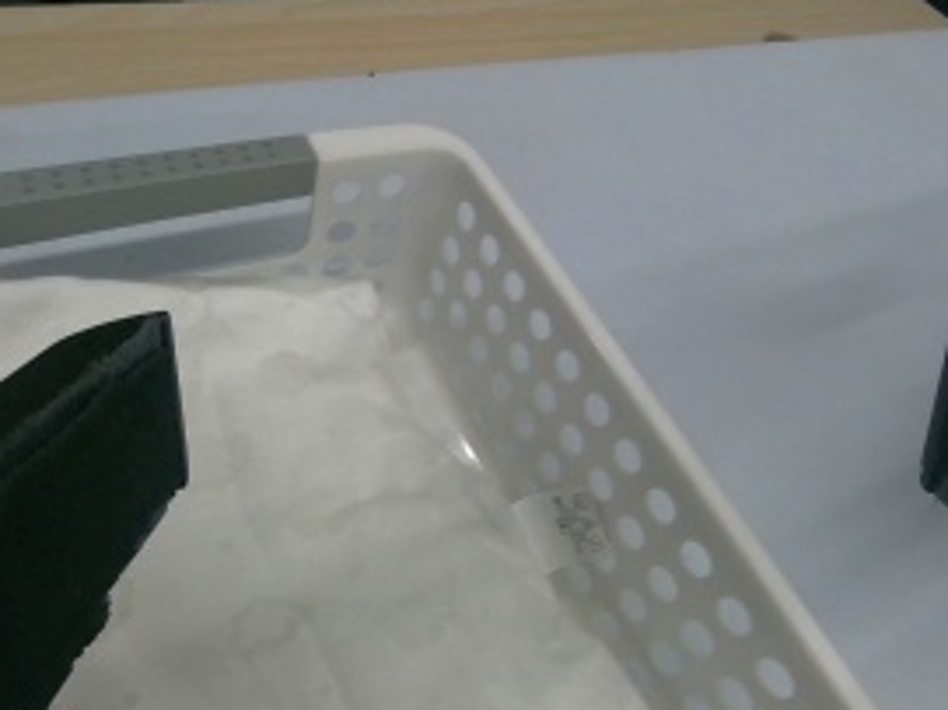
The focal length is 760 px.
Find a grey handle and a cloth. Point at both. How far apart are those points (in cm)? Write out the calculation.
Grey handle: pixel (145, 187), depth ~ 18.5 cm
Cloth: pixel (323, 463), depth ~ 20.9 cm
Gap in the image plane ~ 8.3 cm
Depth gap = 20.9 - 18.5 = 2.4 cm
Total distance = sqrt(gap in the image plane**2 + depth gap**2) = sqrt(8.3**2 + 2.4**2) = 8.6 cm
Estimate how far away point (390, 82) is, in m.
0.363
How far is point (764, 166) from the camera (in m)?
0.407
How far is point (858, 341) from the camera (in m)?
0.337
